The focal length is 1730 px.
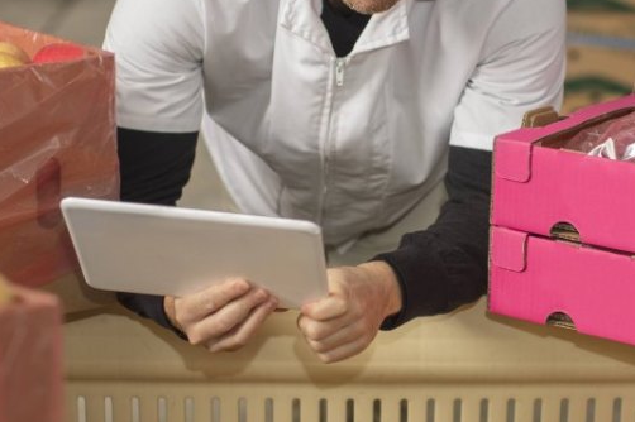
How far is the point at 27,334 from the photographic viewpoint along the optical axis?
144 cm

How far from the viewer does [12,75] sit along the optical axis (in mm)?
2229

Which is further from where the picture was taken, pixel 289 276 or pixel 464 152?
pixel 464 152

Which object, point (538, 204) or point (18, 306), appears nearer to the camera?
point (18, 306)

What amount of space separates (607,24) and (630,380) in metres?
3.27

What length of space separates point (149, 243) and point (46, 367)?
632 mm

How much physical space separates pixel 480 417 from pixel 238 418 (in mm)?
338

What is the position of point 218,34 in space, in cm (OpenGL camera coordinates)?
(-15, 26, -261)

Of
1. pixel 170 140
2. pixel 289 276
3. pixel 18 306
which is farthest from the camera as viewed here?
pixel 170 140

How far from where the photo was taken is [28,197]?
2.29 metres

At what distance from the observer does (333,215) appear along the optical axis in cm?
293

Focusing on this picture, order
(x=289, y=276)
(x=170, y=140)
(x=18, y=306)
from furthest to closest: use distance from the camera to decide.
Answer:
(x=170, y=140) → (x=289, y=276) → (x=18, y=306)

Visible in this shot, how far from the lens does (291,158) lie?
2.82 meters

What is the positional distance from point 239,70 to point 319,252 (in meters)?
0.72

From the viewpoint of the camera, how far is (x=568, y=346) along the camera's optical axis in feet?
7.74

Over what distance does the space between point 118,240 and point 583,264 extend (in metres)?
0.61

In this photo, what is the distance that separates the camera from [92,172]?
238 cm

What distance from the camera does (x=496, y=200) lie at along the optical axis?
233cm

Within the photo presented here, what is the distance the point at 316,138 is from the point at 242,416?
52 centimetres

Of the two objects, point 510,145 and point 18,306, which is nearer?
point 18,306

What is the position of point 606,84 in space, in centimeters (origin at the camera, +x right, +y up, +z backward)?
(95, 42, -562)

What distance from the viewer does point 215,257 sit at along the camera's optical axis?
2.10 metres

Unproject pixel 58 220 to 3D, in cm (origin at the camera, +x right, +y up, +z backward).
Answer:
(-35, -1, -235)
